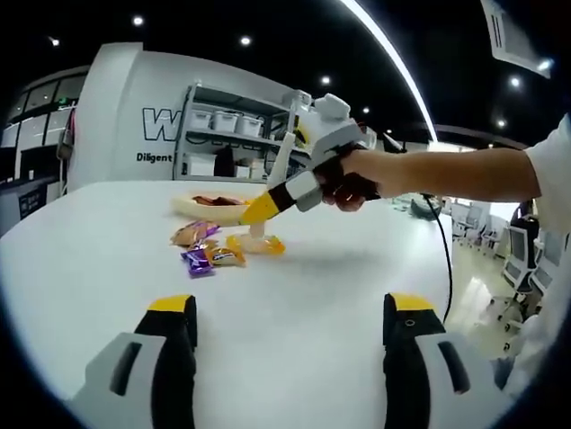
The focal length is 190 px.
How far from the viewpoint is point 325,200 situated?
0.836 feet

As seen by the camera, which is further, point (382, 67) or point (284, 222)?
point (382, 67)

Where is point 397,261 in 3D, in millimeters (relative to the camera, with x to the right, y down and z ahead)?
(181, 76, 265)

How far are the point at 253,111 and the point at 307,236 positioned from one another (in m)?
2.987

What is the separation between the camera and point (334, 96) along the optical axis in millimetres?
210

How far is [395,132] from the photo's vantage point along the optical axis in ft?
14.702

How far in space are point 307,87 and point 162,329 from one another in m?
4.278

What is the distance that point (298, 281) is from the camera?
0.633 ft

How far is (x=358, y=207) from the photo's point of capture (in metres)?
0.255

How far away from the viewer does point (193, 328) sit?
8.5 centimetres

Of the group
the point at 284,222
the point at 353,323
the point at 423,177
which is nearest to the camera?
the point at 353,323

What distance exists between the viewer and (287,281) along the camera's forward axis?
18.8cm

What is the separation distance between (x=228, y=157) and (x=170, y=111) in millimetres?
1185

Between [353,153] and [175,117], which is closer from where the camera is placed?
[353,153]

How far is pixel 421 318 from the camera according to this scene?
6.5cm

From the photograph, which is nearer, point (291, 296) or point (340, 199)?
point (291, 296)

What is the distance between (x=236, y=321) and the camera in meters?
0.123

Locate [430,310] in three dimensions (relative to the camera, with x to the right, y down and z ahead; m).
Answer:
(0.077, 0.052, 0.070)

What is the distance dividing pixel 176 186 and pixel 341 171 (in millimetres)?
776

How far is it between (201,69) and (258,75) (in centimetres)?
104.8

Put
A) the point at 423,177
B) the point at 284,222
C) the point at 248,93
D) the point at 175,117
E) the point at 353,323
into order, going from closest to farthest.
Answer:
the point at 353,323 → the point at 423,177 → the point at 284,222 → the point at 175,117 → the point at 248,93

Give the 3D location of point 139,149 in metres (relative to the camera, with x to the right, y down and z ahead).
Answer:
(-2.043, -0.902, 1.966)

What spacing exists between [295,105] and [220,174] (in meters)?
1.647
